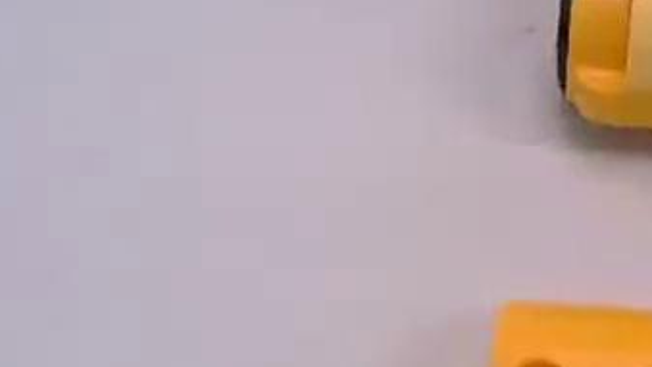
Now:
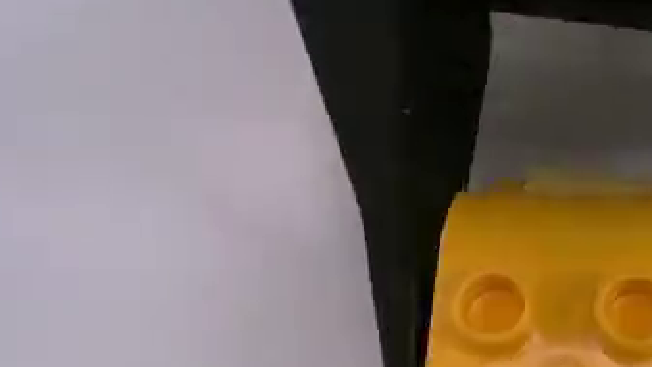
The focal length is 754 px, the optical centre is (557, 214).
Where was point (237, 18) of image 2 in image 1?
out of view
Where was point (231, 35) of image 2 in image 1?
out of view
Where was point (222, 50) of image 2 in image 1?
out of view
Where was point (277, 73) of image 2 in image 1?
out of view
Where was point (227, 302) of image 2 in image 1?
out of view
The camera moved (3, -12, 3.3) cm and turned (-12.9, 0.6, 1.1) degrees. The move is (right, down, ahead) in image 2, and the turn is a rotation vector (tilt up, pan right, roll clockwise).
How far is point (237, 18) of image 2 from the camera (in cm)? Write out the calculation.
Same point in image 1: out of view, so can't triangulate
Depth ≈ 17.3 cm
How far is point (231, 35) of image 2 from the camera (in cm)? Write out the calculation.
Same point in image 1: out of view, so can't triangulate
Depth ≈ 17.1 cm
